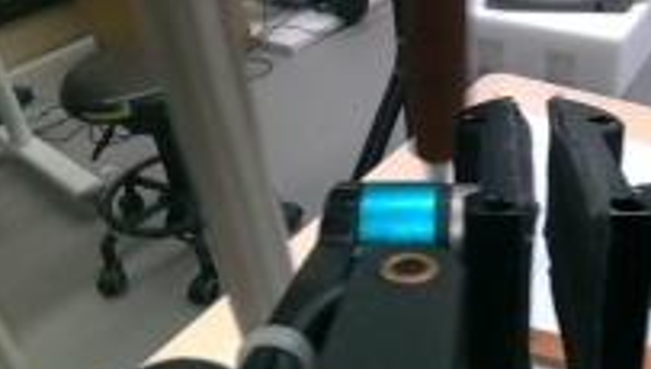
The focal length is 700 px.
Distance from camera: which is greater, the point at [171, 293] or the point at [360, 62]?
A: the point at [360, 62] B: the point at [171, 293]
A

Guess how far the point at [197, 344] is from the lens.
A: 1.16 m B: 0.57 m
B

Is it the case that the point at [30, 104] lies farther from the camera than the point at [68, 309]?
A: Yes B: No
A

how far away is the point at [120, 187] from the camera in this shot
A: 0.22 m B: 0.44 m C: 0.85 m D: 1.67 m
D

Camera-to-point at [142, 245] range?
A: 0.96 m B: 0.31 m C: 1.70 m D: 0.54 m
C

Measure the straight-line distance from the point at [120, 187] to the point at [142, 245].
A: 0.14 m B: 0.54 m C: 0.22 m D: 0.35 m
A

